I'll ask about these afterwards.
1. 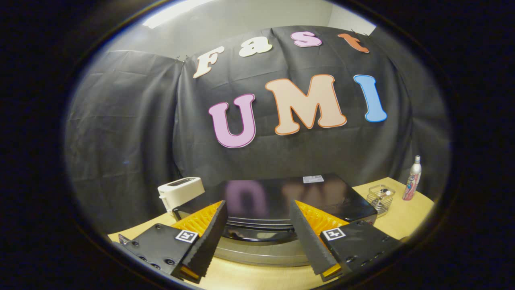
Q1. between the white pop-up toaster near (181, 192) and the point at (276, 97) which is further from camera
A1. the point at (276, 97)

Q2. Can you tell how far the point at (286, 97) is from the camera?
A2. 55.2 cm

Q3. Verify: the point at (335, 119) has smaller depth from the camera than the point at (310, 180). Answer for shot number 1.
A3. no

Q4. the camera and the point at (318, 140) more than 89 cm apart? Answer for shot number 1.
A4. no

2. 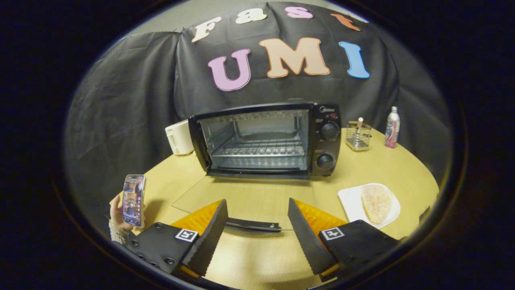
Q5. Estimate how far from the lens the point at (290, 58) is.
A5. 50.9 cm

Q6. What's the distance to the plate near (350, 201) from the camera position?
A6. 19.4 cm

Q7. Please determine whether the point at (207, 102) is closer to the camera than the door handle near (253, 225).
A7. no

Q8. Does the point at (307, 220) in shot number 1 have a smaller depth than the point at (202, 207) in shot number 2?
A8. yes

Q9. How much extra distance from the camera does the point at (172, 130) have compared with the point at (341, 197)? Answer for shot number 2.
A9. 29.1 cm

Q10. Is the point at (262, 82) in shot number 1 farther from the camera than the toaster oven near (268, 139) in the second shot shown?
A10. yes

